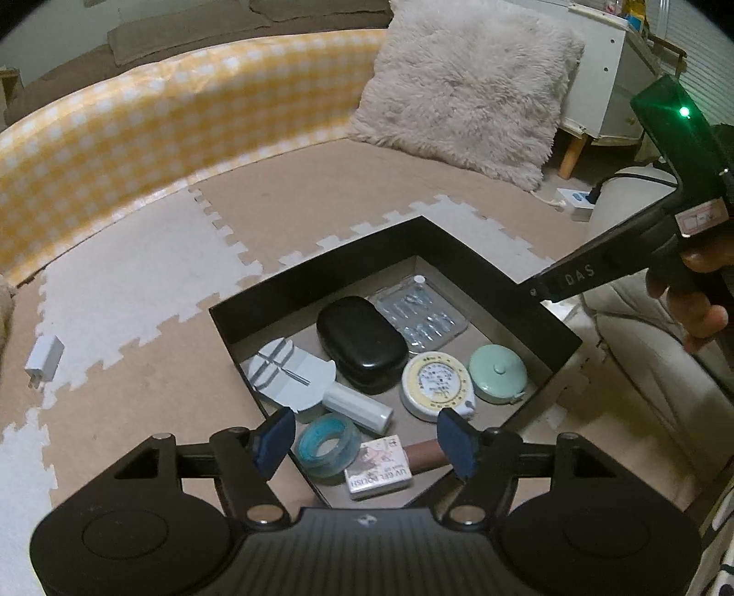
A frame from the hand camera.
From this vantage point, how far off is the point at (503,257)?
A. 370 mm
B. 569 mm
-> A.
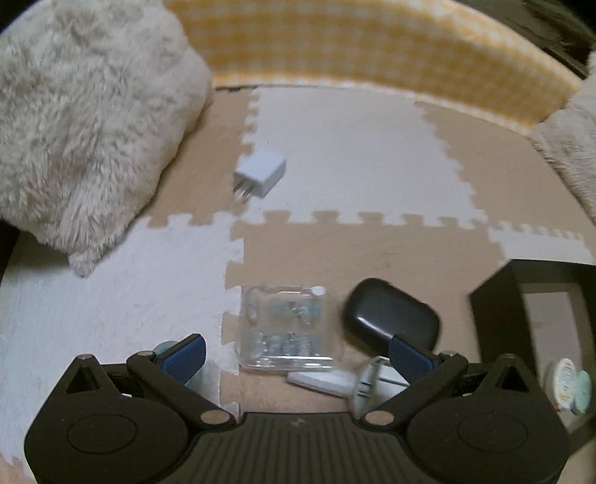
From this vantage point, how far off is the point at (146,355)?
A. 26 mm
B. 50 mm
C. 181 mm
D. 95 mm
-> D.
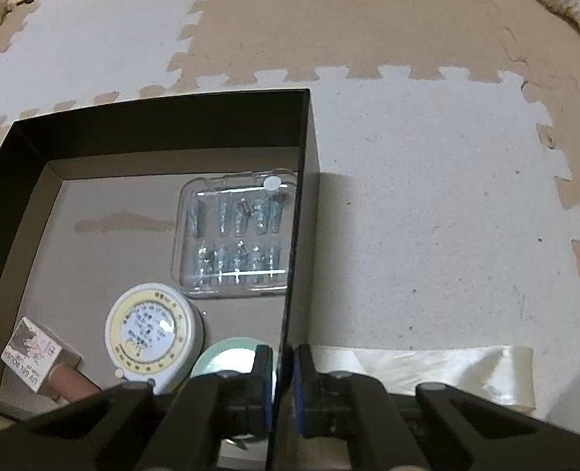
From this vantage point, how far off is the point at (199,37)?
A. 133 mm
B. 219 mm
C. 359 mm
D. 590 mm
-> C.
